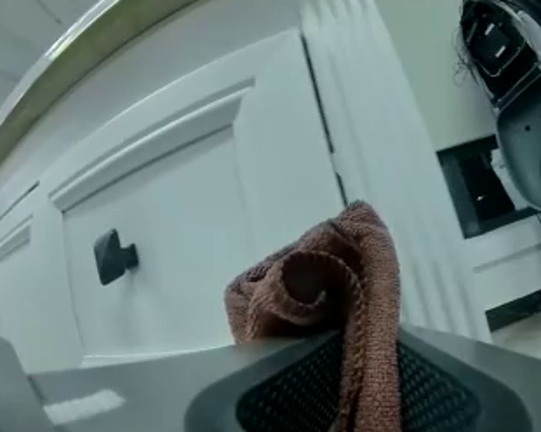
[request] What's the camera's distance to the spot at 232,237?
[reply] I'd say 6.1in.
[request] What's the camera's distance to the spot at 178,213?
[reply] I'd say 6.9in.
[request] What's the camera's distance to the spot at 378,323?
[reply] I'd say 3.5in.
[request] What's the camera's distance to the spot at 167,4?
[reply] I'd say 8.1in.
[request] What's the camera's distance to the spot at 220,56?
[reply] I'd say 6.9in.
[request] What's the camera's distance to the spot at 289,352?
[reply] I'd say 3.4in.
